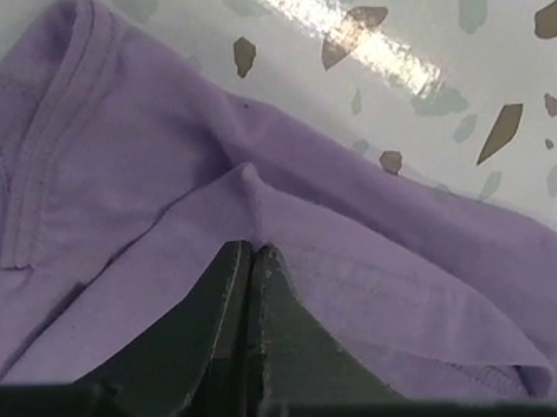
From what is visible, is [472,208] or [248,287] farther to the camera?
[472,208]

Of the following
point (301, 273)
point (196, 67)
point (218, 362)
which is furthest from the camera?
point (301, 273)

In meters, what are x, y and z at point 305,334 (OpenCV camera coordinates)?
(0.004, 0.017, 0.093)

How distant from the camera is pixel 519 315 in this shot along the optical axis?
0.273 meters

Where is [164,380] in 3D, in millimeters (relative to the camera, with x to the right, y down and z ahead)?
(-13, 20, 77)

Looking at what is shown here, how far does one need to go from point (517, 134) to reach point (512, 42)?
36 millimetres

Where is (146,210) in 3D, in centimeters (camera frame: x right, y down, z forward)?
(-4.1, 0.0, 20.6)

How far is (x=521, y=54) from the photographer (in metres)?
0.230

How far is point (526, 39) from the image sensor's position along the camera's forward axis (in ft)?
0.748

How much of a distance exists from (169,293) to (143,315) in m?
0.011

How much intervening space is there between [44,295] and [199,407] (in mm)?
153

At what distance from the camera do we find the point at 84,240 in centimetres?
20.2

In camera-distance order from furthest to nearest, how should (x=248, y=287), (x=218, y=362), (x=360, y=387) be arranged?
(x=248, y=287) > (x=218, y=362) > (x=360, y=387)

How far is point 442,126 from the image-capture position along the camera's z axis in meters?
0.232

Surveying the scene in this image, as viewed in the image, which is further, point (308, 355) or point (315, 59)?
point (315, 59)

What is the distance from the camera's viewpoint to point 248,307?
106 millimetres

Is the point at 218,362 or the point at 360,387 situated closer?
the point at 360,387

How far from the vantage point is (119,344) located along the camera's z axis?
0.698 feet

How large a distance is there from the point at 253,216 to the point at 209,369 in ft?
0.422

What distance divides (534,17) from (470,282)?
0.335ft

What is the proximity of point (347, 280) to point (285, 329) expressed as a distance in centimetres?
13.3

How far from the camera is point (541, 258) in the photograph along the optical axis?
0.261 metres

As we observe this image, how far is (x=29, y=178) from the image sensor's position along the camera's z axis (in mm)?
189
